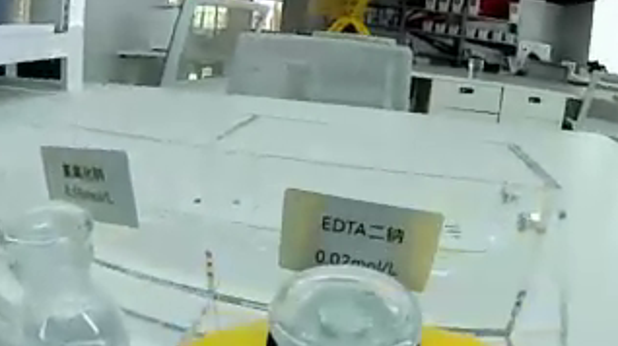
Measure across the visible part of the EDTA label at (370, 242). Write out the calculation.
Real size ≈ 5.0 cm
Edges: (280, 228), (435, 253)
Apparent size = sqrt((435 - 280)^2 + (253 - 228)^2) = 157 px
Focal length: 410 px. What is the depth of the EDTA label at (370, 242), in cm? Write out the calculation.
Depth = focal length * real size / apparent size = 410 * 5.0 / 157 = 13.1 cm
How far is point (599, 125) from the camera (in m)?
2.124
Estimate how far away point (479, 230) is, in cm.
13.1
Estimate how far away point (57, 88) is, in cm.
86.4
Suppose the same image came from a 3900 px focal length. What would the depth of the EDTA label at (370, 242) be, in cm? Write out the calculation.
Depth = focal length * real size / apparent size = 3900 * 5.0 / 157 = 124.2 cm
